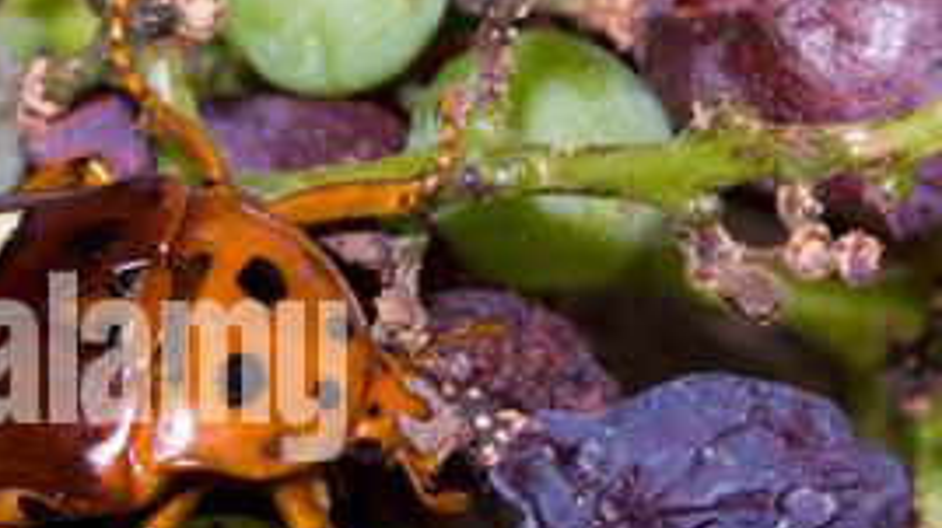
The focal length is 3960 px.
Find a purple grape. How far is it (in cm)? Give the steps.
Position in the image: (698, 515)
Edge pixels: (520, 519), (905, 512)
Span in the image = √((905 − 520)² + (519 − 512)²) = 385 px
True span ≈ 1.3 cm
Distance = focal length × true span ÷ span in the image = 3960 × 1.3 ÷ 385 = 13.4 cm
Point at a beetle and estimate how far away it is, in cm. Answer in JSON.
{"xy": [141, 456], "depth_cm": 13.6}
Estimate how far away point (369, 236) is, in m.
0.142
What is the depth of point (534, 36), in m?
0.144
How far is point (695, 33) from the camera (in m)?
0.143
